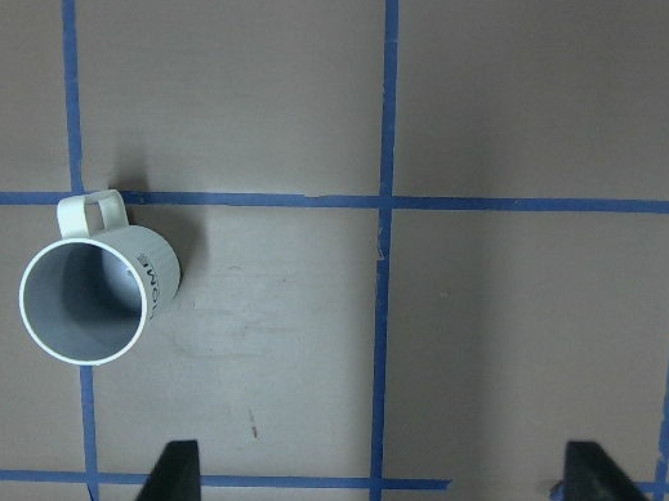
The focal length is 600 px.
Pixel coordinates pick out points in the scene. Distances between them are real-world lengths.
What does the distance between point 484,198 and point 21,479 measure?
450 millimetres

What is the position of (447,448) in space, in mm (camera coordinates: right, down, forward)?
(95, 166, 502)

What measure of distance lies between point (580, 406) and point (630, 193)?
0.18 meters

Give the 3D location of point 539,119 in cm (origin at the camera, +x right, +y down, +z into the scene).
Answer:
(15.6, -10.0, 45.5)

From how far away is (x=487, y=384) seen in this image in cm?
49.2

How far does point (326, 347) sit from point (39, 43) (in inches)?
12.63

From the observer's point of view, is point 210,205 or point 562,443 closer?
point 210,205

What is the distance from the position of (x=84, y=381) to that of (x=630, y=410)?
0.45 meters

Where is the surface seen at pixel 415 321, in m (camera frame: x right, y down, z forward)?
(0.065, 0.057, 0.483)

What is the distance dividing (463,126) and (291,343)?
0.22 metres

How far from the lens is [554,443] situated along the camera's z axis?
1.645ft

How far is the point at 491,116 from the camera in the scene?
45.4 centimetres

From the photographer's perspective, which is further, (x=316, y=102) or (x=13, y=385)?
(x=13, y=385)

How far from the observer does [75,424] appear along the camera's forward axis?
498 mm

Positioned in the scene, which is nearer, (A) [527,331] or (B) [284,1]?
(B) [284,1]

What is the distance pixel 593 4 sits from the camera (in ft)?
1.44

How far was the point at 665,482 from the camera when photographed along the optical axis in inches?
19.99

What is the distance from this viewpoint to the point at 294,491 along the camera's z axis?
50.8cm

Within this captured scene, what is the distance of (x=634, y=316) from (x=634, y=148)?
13.3 centimetres

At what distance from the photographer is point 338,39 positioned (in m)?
0.44

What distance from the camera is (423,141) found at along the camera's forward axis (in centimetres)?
45.7
